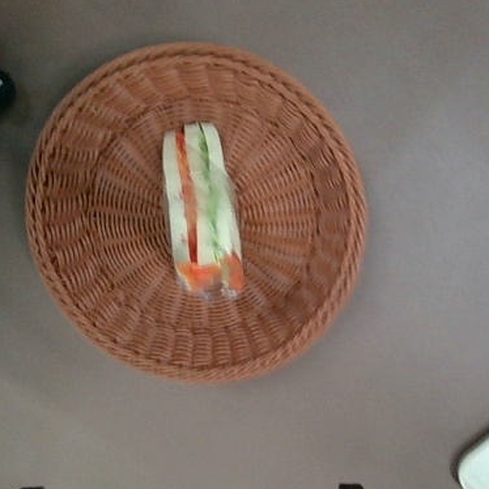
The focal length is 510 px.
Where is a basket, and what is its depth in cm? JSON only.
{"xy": [77, 286], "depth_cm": 47.0}
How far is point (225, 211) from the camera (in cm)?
38.8
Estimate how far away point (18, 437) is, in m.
0.569
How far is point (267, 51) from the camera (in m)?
0.441
